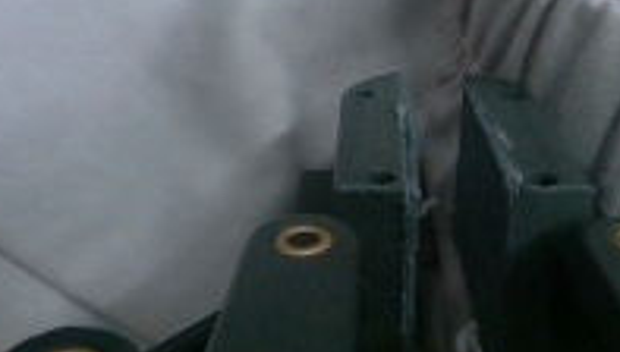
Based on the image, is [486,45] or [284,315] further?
[486,45]

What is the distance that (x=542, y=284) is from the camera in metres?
0.074

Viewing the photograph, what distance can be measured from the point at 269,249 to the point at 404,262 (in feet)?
0.058

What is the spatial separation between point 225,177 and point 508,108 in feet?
0.194

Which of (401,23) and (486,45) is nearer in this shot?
(486,45)

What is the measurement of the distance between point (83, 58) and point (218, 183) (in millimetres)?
38

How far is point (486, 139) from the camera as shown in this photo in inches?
3.29

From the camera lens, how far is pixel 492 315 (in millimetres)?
79

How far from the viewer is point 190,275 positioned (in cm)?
12.2

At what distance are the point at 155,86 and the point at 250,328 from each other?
0.287ft

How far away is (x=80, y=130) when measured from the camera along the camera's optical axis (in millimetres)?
131

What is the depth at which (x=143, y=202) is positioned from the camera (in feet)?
0.412

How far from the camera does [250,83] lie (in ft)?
0.455

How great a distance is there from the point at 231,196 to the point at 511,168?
0.065 m

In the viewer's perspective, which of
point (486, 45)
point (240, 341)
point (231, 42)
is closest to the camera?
point (240, 341)

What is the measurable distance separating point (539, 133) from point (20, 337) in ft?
0.283

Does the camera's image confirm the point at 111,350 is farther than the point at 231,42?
No

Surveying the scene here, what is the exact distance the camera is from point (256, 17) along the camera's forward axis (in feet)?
0.482

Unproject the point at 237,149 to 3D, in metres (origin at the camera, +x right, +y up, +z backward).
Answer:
(-0.013, 0.005, -0.132)

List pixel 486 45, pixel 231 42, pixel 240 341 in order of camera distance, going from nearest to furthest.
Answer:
pixel 240 341 → pixel 486 45 → pixel 231 42

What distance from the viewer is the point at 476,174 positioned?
0.084 m

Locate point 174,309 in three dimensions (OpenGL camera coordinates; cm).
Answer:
(-2.2, -2.2, -11.9)

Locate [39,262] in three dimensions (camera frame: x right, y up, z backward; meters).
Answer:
(-0.045, -0.014, -0.120)
